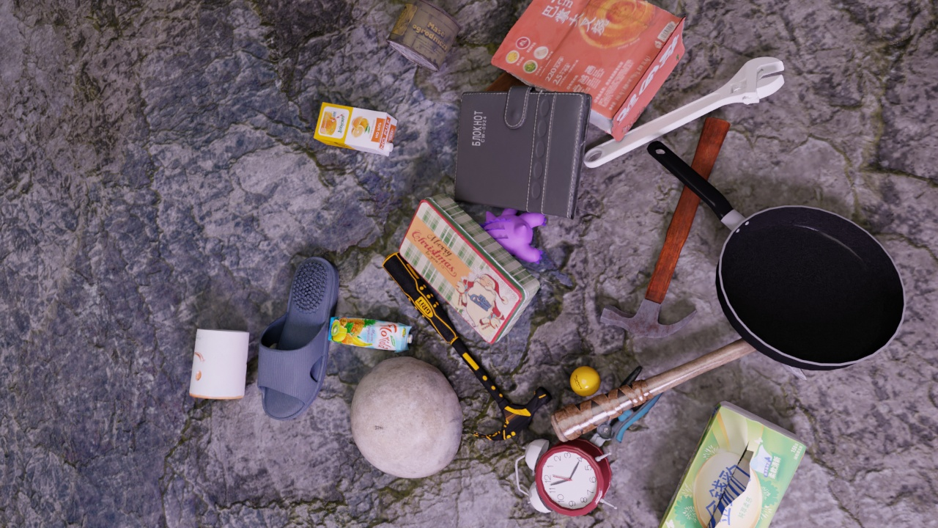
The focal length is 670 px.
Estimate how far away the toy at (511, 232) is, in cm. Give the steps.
Edges: (483, 224), (544, 224)
Physical span ≈ 8.5 cm
Span in pixels = 544 - 483 = 61 px
Depth = focal length × physical span / span in pixels = 670 × 8.5 / 61 = 93.4 cm
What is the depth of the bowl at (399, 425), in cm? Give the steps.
Edges: (406, 356), (406, 478)
Physical span ≈ 17.2 cm
Span in pixels = 478 - 356 = 122 px
Depth = focal length × physical span / span in pixels = 670 × 17.2 / 122 = 94.5 cm
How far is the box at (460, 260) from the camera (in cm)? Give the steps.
Edges: (414, 214), (519, 317)
Physical span ≈ 20.6 cm
Span in pixels = √((519 - 414)² + (317 - 214)²) = 147 px
Depth = focal length × physical span / span in pixels = 670 × 20.6 / 147 = 93.9 cm
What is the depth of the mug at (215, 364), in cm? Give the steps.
Edges: (219, 330), (219, 399)
Physical span ≈ 11.0 cm
Span in pixels = 399 - 330 = 69 px
Depth = focal length × physical span / span in pixels = 670 × 11.0 / 69 = 106.8 cm
